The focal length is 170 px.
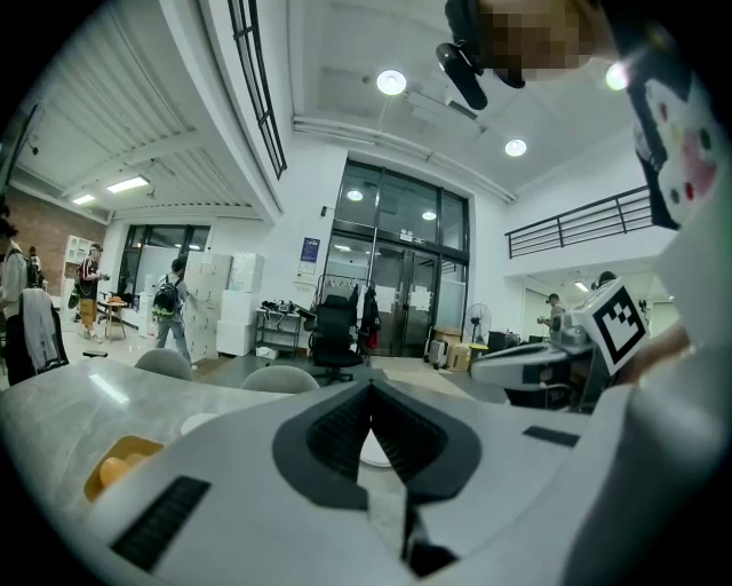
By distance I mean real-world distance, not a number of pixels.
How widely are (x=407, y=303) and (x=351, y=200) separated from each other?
2.577 meters

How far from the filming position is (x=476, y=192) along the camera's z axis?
3.947 m

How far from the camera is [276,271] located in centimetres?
285.0

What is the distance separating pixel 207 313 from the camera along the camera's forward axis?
2.161 meters

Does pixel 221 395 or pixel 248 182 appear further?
pixel 248 182

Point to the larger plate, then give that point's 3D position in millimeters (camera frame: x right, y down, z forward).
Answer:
[376, 454], at (25, 348, 295)

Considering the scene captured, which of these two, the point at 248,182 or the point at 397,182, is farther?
the point at 397,182

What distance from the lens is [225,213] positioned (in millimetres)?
2575

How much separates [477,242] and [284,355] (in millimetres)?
4964

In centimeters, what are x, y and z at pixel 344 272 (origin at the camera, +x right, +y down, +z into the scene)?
(-40.8, -44.3, 335.0)

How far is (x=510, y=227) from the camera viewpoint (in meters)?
3.952

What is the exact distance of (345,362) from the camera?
1771mm

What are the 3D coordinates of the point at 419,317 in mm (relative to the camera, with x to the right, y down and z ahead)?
(1173, 485, 3660)

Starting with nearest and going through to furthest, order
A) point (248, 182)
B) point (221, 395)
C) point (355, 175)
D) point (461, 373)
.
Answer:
point (221, 395)
point (248, 182)
point (461, 373)
point (355, 175)

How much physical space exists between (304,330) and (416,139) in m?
4.553

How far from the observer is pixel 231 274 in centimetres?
236.9

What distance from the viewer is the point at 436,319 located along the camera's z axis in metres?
3.736

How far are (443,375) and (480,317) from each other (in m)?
1.884
